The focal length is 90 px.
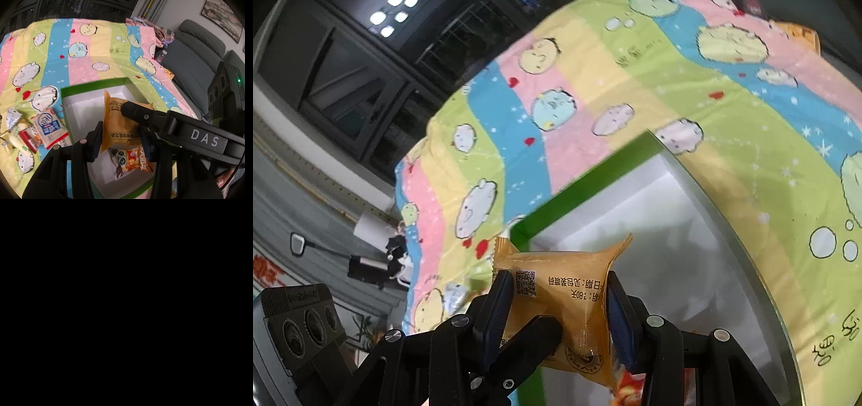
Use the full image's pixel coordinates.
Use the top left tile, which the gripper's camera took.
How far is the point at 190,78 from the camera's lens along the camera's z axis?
54.9cm

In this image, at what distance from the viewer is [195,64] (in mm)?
542

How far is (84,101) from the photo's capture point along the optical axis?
0.259m

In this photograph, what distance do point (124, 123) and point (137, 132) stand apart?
0.020m

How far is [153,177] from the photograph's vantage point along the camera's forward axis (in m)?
0.142

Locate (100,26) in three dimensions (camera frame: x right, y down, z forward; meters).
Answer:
(-0.132, -0.431, 0.415)

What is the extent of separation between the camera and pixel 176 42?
24.58 inches

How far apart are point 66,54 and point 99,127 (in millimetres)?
461

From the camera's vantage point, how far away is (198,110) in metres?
0.542

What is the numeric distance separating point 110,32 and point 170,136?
586 mm

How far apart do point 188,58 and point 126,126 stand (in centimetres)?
78.9

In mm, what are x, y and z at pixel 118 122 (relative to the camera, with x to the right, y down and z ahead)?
(-4, 26, 108)

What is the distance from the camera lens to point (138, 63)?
1.829 ft

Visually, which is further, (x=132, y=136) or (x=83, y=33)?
(x=83, y=33)

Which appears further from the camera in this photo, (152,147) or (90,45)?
(90,45)

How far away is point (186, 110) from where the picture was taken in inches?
17.42

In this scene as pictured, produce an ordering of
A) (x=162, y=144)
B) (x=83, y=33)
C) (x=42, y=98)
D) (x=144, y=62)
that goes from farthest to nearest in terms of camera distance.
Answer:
(x=144, y=62) → (x=83, y=33) → (x=42, y=98) → (x=162, y=144)
